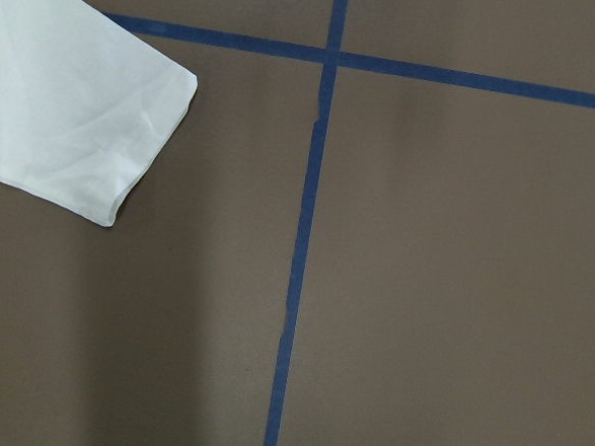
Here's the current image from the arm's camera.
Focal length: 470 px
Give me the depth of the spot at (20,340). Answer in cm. 34.1
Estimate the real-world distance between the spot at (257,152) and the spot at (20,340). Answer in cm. 22.1
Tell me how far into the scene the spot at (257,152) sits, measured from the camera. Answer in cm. 33.4
